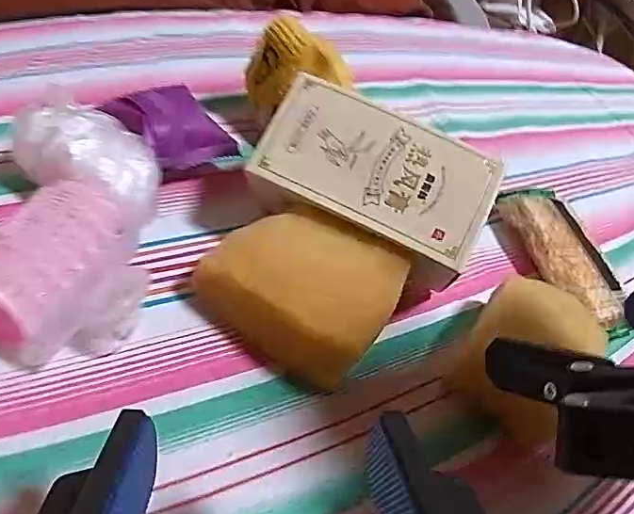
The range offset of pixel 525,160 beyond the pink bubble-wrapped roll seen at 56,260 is 0.207 m.
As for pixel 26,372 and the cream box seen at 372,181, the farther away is the cream box seen at 372,181.
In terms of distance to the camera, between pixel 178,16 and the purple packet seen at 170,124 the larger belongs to pixel 178,16.
